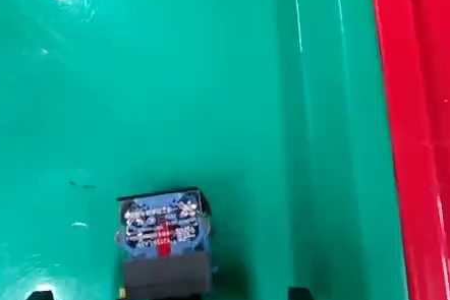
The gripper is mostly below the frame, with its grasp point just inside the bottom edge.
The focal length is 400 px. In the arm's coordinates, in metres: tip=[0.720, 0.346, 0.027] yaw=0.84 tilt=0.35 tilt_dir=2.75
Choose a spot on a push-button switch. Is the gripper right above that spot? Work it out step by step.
Push-button switch: at (168, 264)
Spot straight below the gripper: (175, 292)
Error right in the picture ≈ -0.001 m
Error up in the picture ≈ 0.011 m
Picture right, in the arm's axes = (cos(yaw), sin(yaw)) = (cos(0.84), sin(0.84)) = (0.667, 0.745)
Picture up, in the arm's axes = (-sin(yaw), cos(yaw)) = (-0.745, 0.667)
Move = error right * picture right + error up * picture up = -0.001 * (0.667, 0.745) + 0.011 * (-0.745, 0.667) = (-0.009, 0.007) m
Goal = tip + move = (0.720, 0.346) + (-0.009, 0.007) = (0.711, 0.353) m
Distance to move = sqrt((-0.009)^2 + 0.007^2) = 0.011 m
Lined up (within 0.02 m)? 0.011 < 0.02, so yes
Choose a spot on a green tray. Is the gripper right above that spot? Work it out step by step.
Green tray: at (72, 143)
Spot straight below the gripper: (175, 292)
Error right in the picture ≈ -0.054 m
Error up in the picture ≈ 0.067 m
Picture right, in the arm's axes = (cos(yaw), sin(yaw)) = (cos(0.84), sin(0.84)) = (0.667, 0.745)
Picture up, in the arm's axes = (-sin(yaw), cos(yaw)) = (-0.745, 0.667)
Move = error right * picture right + error up * picture up = -0.054 * (0.667, 0.745) + 0.067 * (-0.745, 0.667) = (-0.086, 0.004) m
Goal = tip + move = (0.720, 0.346) + (-0.086, 0.004) = (0.634, 0.350) m
Distance to move = sqrt((-0.086)^2 + 0.004^2) = 0.086 m
Lined up (within 0.02 m)? 0.086 >= 0.02, so no
